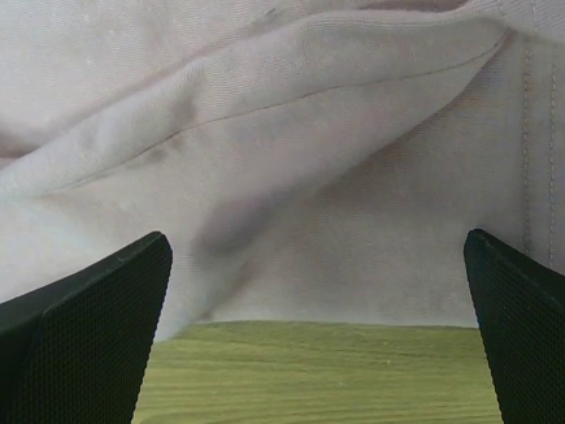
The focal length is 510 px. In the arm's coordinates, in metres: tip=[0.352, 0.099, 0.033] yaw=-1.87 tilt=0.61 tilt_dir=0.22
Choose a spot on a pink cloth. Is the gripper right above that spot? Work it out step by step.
Pink cloth: pixel (307, 68)
Where the gripper would land: (335, 216)
Error right in the image ≈ -0.003 m
Error up in the image ≈ 0.048 m
Image right, in the arm's axes = (cos(yaw), sin(yaw)) = (cos(-1.87), sin(-1.87)) = (-0.295, -0.956)
Image up, in the arm's axes = (-sin(yaw), cos(yaw)) = (0.956, -0.295)
Move = error right × image right + error up × image up = -0.003 × (-0.295, -0.956) + 0.048 × (0.956, -0.295) = (0.047, -0.011) m
Goal = tip + move = (0.352, 0.099) + (0.047, -0.011) = (0.399, 0.088) m
Length of the move = √(0.047² + (-0.011)²) = 0.048 m
Lined up (within 0.02 m)? 0.048 ≥ 0.02, so no
